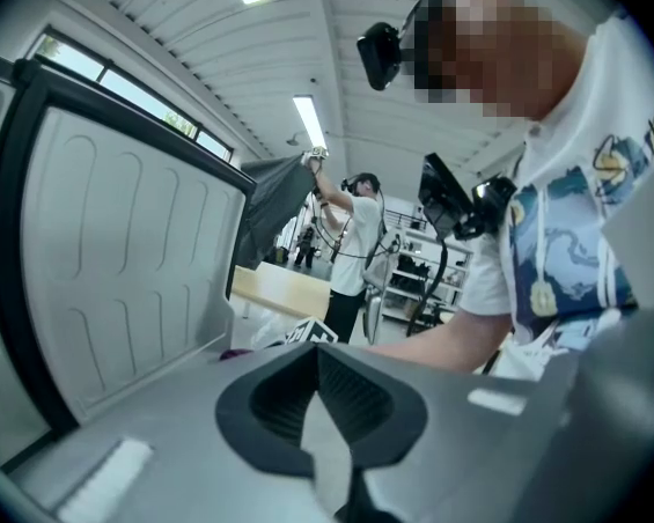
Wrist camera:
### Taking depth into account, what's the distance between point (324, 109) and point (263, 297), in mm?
2374 millimeters.

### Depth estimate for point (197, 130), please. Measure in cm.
197 centimeters.

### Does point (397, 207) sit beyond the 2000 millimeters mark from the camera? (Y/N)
Y.

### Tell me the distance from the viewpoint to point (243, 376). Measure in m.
0.06 meters.

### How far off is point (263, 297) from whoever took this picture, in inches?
40 inches.

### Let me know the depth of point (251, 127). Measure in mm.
2489 millimeters.

